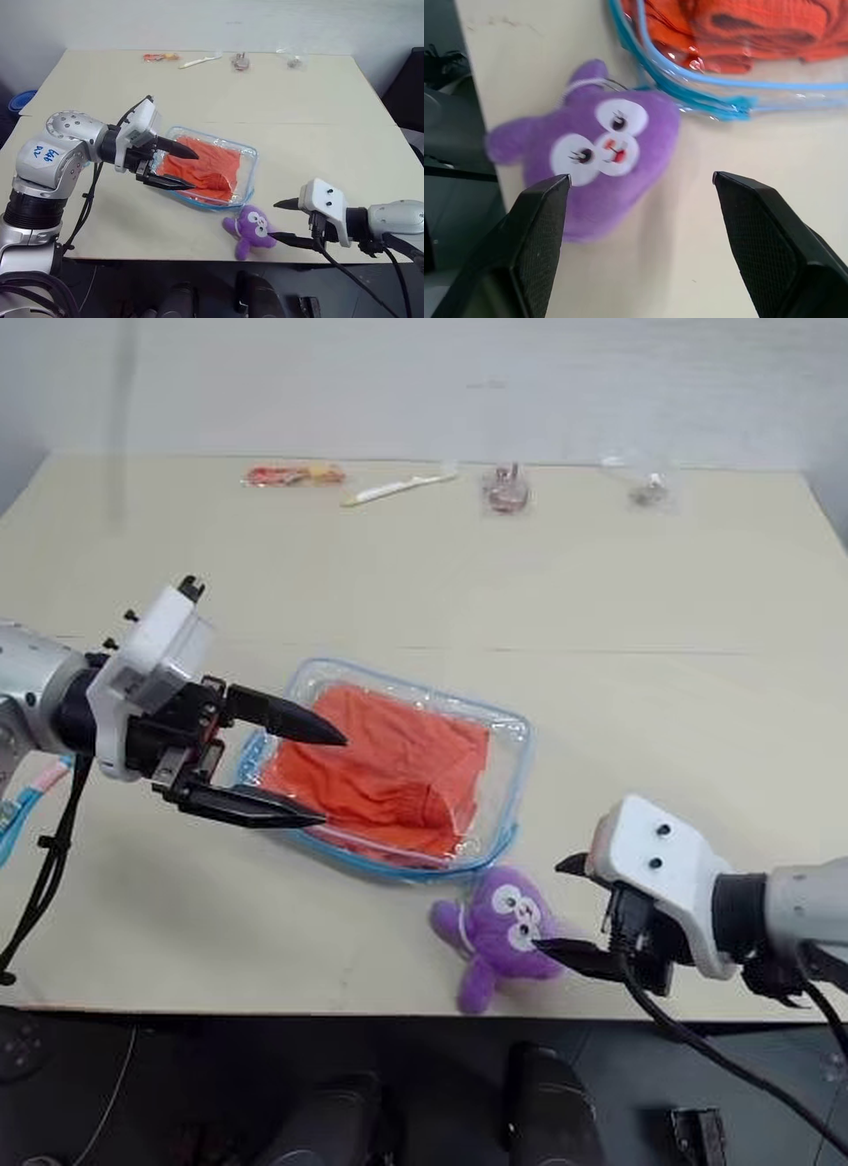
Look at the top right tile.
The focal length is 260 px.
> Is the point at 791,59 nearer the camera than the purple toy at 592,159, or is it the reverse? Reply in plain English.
Looks like the purple toy at 592,159.
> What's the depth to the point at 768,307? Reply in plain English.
Around 6.6 cm.
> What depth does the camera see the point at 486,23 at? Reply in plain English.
It's 20.9 cm away.
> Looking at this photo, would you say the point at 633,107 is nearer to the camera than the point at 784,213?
nope
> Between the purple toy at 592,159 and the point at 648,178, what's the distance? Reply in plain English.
Close to 3.1 cm.
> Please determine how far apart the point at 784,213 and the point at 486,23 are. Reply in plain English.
roughly 24.5 cm
